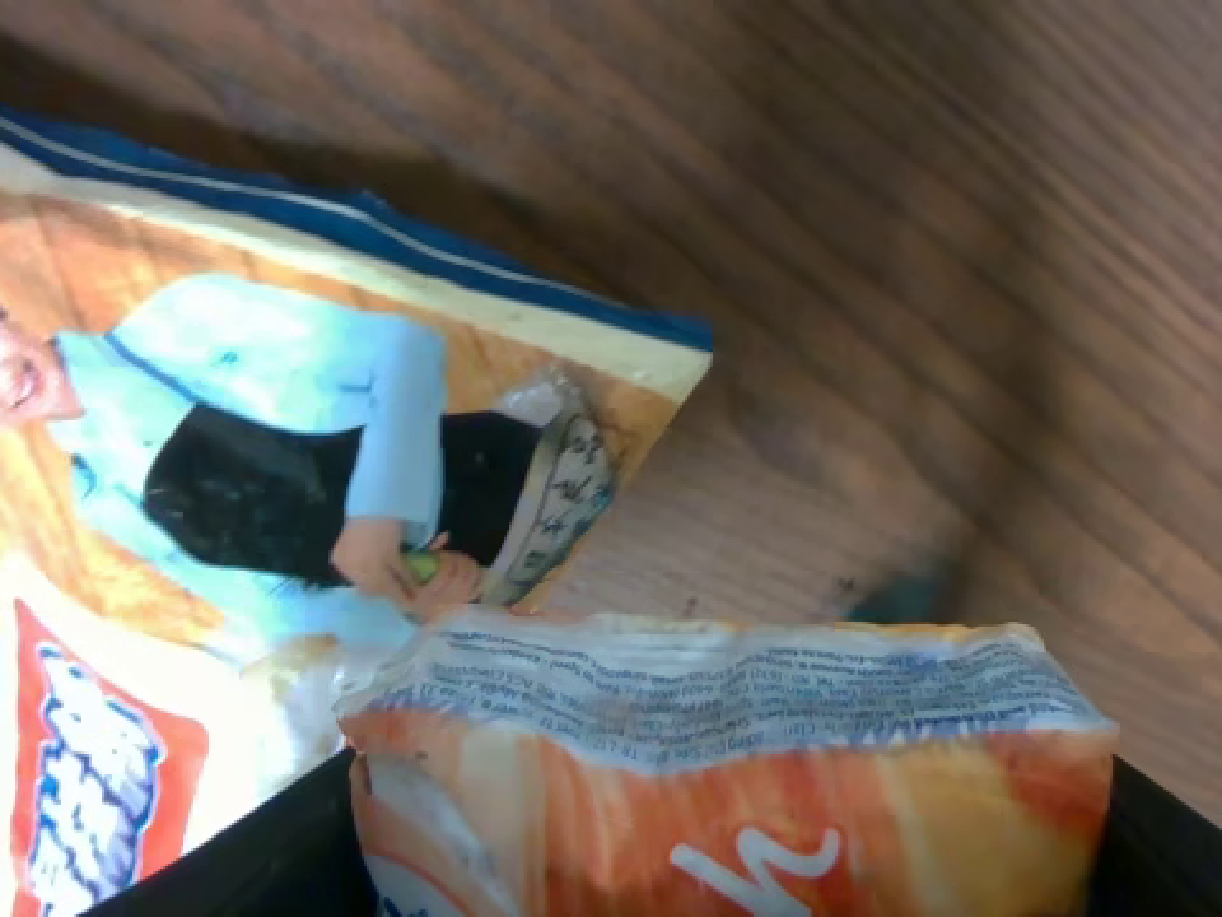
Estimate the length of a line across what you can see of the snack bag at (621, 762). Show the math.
Actual span ~ 6.3 cm
Opposite edges: (357, 762), (1108, 762)
Apparent span = 1108 - 357 = 751 px
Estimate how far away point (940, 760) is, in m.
0.064
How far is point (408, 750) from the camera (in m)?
0.067
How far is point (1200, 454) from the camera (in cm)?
21.5
